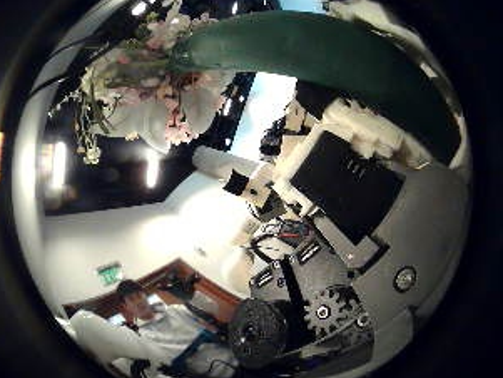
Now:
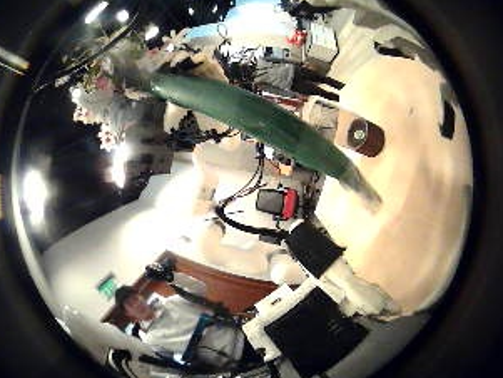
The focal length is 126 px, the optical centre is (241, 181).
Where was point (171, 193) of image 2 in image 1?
[197, 204]
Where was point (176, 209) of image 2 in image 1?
[198, 221]
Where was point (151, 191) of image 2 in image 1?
[178, 197]
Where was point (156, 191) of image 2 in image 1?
[182, 199]
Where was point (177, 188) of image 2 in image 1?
[204, 201]
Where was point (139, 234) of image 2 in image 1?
[157, 236]
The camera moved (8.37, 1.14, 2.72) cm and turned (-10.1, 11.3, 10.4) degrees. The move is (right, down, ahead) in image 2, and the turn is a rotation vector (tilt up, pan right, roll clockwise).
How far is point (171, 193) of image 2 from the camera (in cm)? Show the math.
In image 1: (197, 204)
Lens distortion: too large to triangulate
Estimated depth ≈ 237.9 cm
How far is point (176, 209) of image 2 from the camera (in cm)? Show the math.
In image 1: (198, 221)
Lens distortion: too large to triangulate
Estimated depth ≈ 214.5 cm
